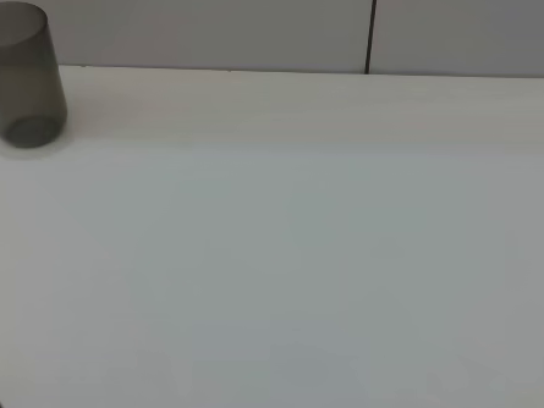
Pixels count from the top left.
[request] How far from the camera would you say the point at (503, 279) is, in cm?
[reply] about 50 cm
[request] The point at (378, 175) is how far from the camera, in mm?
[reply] about 580 mm
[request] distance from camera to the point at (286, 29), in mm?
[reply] about 669 mm
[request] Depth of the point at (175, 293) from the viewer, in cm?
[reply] about 48 cm
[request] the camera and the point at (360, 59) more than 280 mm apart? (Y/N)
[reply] Y
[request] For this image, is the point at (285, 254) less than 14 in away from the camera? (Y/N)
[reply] N
